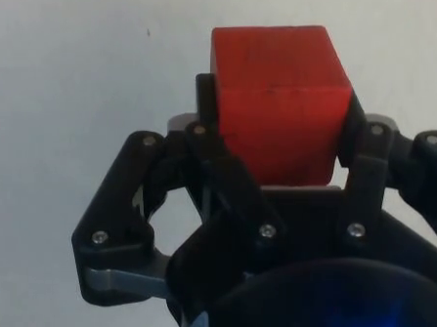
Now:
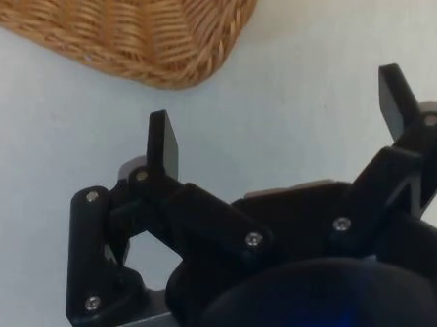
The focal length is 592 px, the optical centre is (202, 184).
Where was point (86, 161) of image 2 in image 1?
[72, 23]
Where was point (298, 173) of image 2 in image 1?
hidden
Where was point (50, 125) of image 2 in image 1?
out of view
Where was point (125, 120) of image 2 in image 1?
out of view
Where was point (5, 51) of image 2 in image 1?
out of view
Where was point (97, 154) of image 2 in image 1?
[85, 17]
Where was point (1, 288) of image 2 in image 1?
out of view
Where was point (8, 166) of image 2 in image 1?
out of view
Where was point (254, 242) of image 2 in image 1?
moved
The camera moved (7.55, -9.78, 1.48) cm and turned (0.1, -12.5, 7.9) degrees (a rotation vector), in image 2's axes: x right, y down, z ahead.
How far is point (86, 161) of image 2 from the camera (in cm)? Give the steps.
Match in image 1: (72, 23)
Lens distortion: small
Corrected for the turn = (72, 23) rotated by (-0.1, 12.5, -7.9) degrees = (183, 39)
Disparity in y = 39 - 161 = -122 px
Pixels from centre = 39 - 184 = -145 px
Depth = (focal length * move down - pixels from centre * move ahead) / disparity = (592 * (-9.78) - (-145) * 1.48) / (-122) = (-5789.76 - (-214.6)) / (-122) = -5575.16 / (-122) = 45.7 cm
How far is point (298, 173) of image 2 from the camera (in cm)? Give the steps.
Match in image 1: hidden, so can't triangulate
Depth by eye ≈ 45.1 cm
